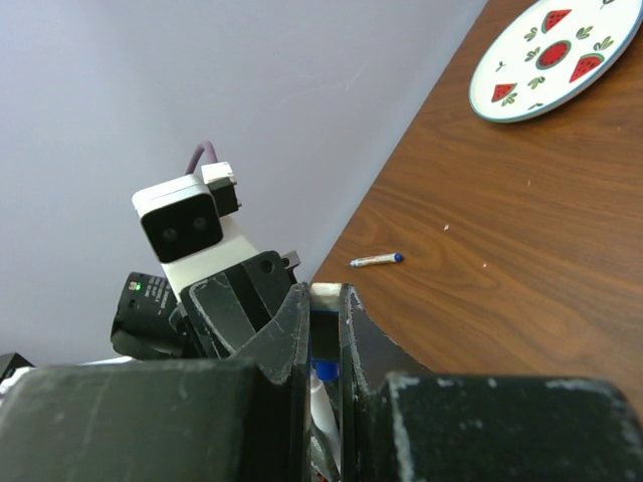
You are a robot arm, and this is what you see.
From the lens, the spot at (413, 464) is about 1.1 in away.
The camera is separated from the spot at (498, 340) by 14.7 in.
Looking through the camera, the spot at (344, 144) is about 26.7 in away.
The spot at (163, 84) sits 21.7 in from the camera.
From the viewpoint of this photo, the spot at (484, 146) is 20.2 in away.
